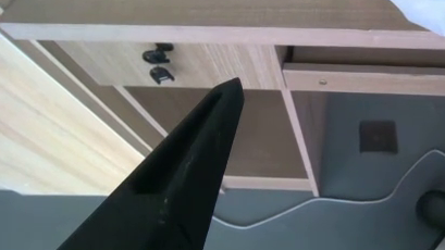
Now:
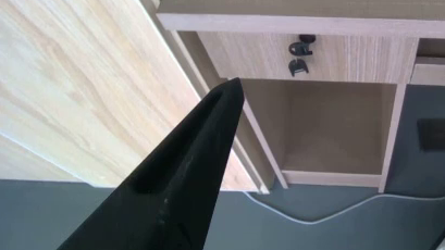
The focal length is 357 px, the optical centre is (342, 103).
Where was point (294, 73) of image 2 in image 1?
[159, 81]
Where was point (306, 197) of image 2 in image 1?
[240, 201]
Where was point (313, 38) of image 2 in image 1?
[171, 46]
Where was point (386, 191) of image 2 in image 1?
[322, 195]
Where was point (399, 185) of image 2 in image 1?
[335, 188]
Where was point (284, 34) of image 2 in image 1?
[139, 42]
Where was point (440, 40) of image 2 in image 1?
[304, 46]
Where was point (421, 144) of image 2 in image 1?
[360, 146]
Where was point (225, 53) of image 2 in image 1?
[93, 61]
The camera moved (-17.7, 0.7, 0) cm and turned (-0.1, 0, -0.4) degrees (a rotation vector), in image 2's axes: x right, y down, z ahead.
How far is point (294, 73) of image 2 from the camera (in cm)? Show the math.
Match in image 1: (159, 81)
Lens distortion: small
Corrected for the turn = (159, 81) rotated by (0.1, 0, 0.4) degrees = (159, 79)
Parallax in x = 159 - 294 = -135 px
Pixels from centre = 159 - 342 = -183 px
Depth = (focal length * move right - pixels from centre * move ahead) / parallax = (357 * (-17.7) - (-183) * 0) / (-135) = (-6318.9 - 0) / (-135) = -6318.9 / (-135) = 46.8 cm
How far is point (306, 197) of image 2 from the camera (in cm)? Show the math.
Match in image 1: (240, 201)
Lens distortion: small
Corrected for the turn = (240, 201) rotated by (0.1, 0, 0.4) degrees = (239, 200)
Parallax in x = 239 - 306 = -67 px
Pixels from centre = 239 - 342 = -103 px
Depth = (focal length * move right - pixels from centre * move ahead) / parallax = (357 * (-17.7) - (-103) * 0) / (-67) = (-6318.9 - 0) / (-67) = -6318.9 / (-67) = 94.3 cm
